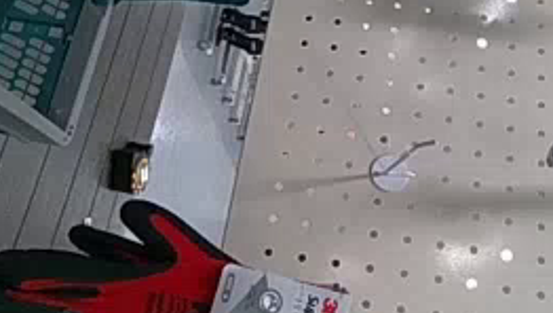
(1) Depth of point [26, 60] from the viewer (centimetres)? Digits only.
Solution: 35
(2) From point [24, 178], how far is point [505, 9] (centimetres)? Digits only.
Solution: 57
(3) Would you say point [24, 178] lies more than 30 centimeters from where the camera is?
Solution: Yes.
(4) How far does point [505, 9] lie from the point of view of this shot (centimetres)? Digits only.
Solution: 45
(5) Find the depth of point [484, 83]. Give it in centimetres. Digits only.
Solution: 43
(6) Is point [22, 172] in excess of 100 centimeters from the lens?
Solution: No.
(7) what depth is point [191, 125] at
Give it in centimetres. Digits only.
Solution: 188
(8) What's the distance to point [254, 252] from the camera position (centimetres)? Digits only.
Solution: 39
